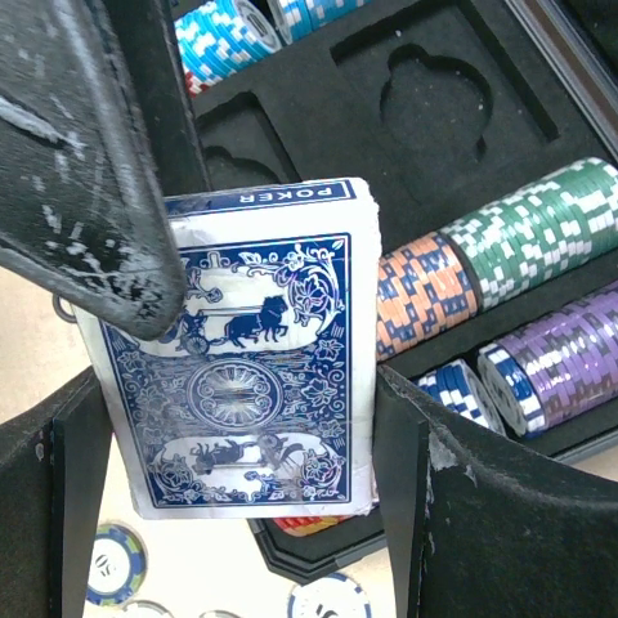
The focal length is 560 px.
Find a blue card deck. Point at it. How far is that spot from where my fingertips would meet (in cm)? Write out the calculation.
Where the fingertips would meet: pixel (241, 375), depth: about 15.0 cm
Blue card deck: pixel (238, 398), depth: about 12.8 cm
Ahead = object depth - fingertip depth = 12.8 - 15.0 = -2.2 cm
Right of the fingertips: about 0.0 cm
Down from the fingertips: about 0.3 cm
Total distance = sqrt(ahead^2 + right^2 + down^2) = sqrt((-2.2)^2 + 0.0^2 + 0.3^2) = 2.2 cm
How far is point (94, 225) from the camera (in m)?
0.088
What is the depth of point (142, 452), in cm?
13.8
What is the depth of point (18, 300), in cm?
33.3
